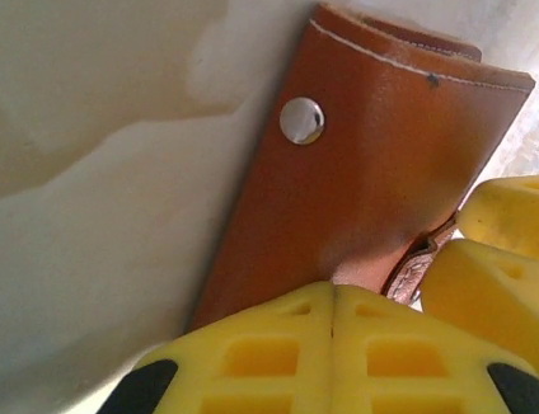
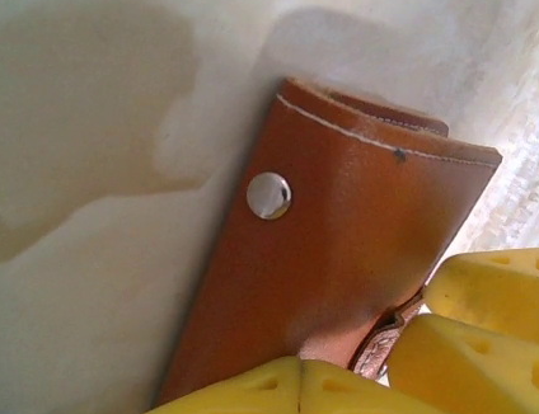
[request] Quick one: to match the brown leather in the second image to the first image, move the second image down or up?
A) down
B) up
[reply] B
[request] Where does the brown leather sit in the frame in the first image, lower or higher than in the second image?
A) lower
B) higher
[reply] B
